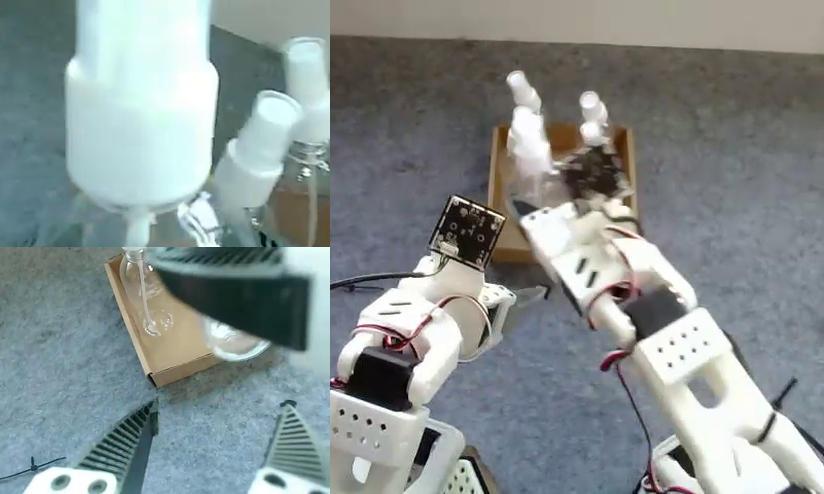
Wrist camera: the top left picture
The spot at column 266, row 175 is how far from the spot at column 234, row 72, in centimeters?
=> About 25.4 centimeters.
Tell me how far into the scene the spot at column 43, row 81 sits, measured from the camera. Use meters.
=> About 0.419 meters.
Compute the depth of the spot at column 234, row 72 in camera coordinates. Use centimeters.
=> About 43.8 centimeters.
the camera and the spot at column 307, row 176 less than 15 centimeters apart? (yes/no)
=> No.
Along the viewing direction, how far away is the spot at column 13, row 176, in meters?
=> About 0.346 meters.
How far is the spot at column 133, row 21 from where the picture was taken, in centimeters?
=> About 7.5 centimeters.
